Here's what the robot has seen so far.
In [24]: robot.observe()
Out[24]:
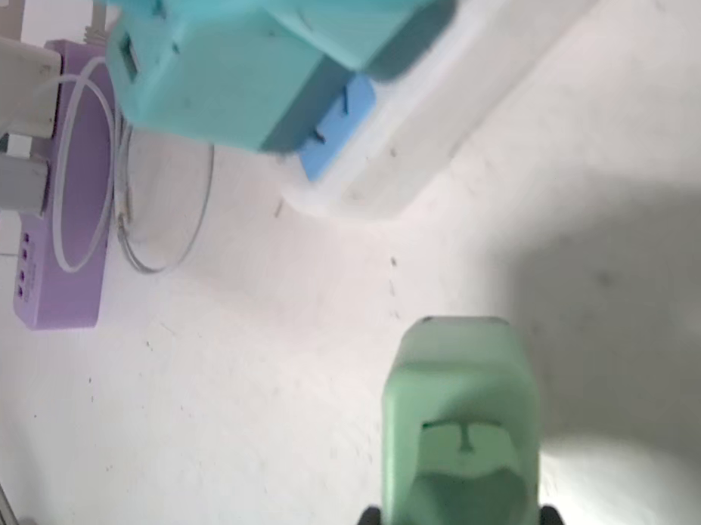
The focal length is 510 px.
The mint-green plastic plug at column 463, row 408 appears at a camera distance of 7.9 cm.
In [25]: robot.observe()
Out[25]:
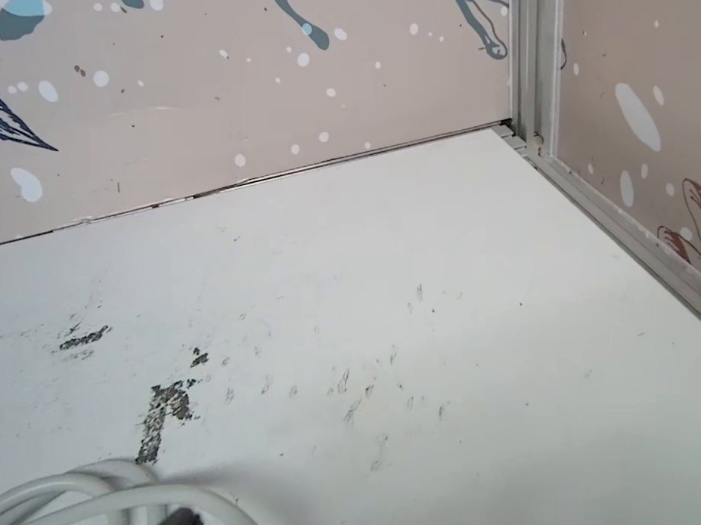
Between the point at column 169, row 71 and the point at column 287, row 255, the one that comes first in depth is the point at column 287, row 255.
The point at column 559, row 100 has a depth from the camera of 47.0 cm.
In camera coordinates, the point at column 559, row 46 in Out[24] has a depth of 12.2 cm.
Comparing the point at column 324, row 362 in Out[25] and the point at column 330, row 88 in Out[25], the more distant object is the point at column 330, row 88 in Out[25].
